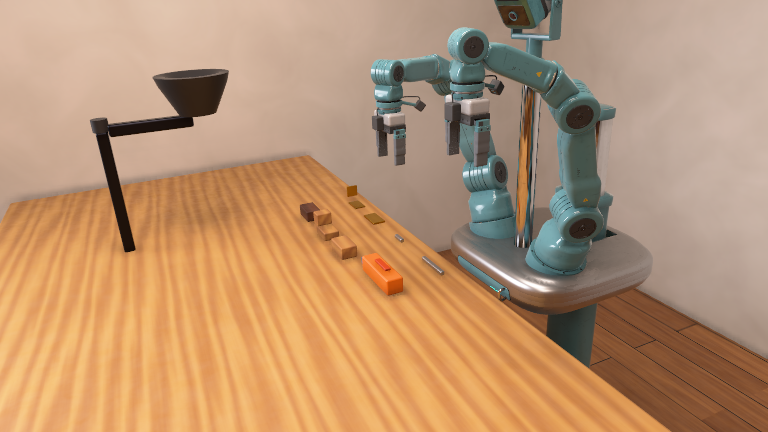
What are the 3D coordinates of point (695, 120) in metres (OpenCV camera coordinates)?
(1.422, -0.436, 2.502)

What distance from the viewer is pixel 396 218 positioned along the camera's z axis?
3.320m

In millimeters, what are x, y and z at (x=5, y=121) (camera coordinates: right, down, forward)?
(-1605, -401, 2324)

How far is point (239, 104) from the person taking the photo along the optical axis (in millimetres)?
2709

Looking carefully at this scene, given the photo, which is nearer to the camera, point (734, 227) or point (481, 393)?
point (481, 393)

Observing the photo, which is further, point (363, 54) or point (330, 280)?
point (363, 54)

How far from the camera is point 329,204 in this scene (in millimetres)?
2216

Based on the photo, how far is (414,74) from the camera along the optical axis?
4.801ft

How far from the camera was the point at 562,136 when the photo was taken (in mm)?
1234

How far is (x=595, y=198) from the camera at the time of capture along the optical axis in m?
1.309

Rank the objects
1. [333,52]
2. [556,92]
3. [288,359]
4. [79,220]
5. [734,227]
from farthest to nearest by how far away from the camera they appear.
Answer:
[333,52] > [734,227] > [79,220] > [288,359] > [556,92]

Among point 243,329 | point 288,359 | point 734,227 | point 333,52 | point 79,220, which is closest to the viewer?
point 288,359

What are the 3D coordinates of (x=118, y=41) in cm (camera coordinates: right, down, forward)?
(-116.4, -76.5, 240.2)

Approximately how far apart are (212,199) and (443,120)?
1492 mm

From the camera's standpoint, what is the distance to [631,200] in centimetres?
292.8

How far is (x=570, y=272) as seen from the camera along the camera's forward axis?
1.435 m

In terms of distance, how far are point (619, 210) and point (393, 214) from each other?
4.173 feet

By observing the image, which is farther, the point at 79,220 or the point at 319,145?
the point at 319,145

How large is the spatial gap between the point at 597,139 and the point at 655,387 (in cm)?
130.4

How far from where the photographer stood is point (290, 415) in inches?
43.72

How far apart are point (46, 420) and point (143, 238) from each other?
3.057 ft

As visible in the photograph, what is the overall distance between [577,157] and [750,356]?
185.6 centimetres

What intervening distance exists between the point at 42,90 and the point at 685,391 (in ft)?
9.770
